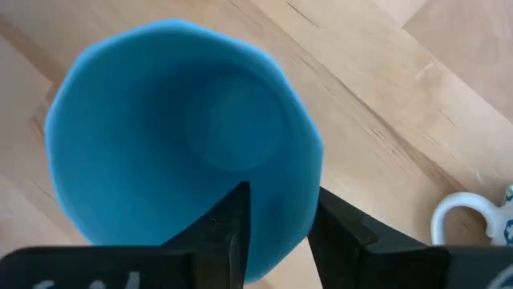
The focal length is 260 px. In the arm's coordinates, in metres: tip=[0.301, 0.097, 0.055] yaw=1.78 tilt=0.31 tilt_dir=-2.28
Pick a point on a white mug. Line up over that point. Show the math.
White mug: pixel (498, 215)
Where the gripper would land: (290, 161)
Offset right in the picture ≈ 0.118 m
Offset up in the picture ≈ -0.025 m
Picture right, in the arm's axes = (cos(yaw), sin(yaw)) = (cos(1.78), sin(1.78)) = (-0.208, 0.978)
Picture up, in the arm's axes = (-sin(yaw), cos(yaw)) = (-0.978, -0.208)
Move = offset right × picture right + offset up × picture up = 0.118 × (-0.208, 0.978) + (-0.025) × (-0.978, -0.208) = (0.000, 0.121) m
Goal = tip + move = (0.301, 0.097) + (0.000, 0.121) = (0.301, 0.218) m
Distance to move = √(0.000² + 0.121²) = 0.121 m
Lined up before moving (within 0.02 m)? 0.121 ≥ 0.02, so no
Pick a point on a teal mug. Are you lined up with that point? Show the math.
Teal mug: pixel (207, 136)
Where the gripper would land: (290, 161)
Offset right in the picture ≈ -0.054 m
Offset up in the picture ≈ 0.017 m
Picture right, in the arm's axes = (cos(yaw), sin(yaw)) = (cos(1.78), sin(1.78)) = (-0.208, 0.978)
Picture up, in the arm's axes = (-sin(yaw), cos(yaw)) = (-0.978, -0.208)
Move = offset right × picture right + offset up × picture up = -0.054 × (-0.208, 0.978) + 0.017 × (-0.978, -0.208) = (-0.005, -0.056) m
Goal = tip + move = (0.301, 0.097) + (-0.005, -0.056) = (0.296, 0.041) m
Distance to move = √((-0.005)² + (-0.056)²) = 0.056 m
Lined up (within 0.02 m)? 0.056 ≥ 0.02, so no
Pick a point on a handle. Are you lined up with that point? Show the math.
Handle: pixel (463, 199)
Where the gripper would land: (290, 161)
Offset right in the picture ≈ 0.104 m
Offset up in the picture ≈ -0.019 m
Picture right, in the arm's axes = (cos(yaw), sin(yaw)) = (cos(1.78), sin(1.78)) = (-0.208, 0.978)
Picture up, in the arm's axes = (-sin(yaw), cos(yaw)) = (-0.978, -0.208)
Move = offset right × picture right + offset up × picture up = 0.104 × (-0.208, 0.978) + (-0.019) × (-0.978, -0.208) = (-0.003, 0.106) m
Goal = tip + move = (0.301, 0.097) + (-0.003, 0.106) = (0.298, 0.203) m
Distance to move = √((-0.003)² + 0.106²) = 0.106 m
Lined up (within 0.02 m)? 0.106 ≥ 0.02, so no
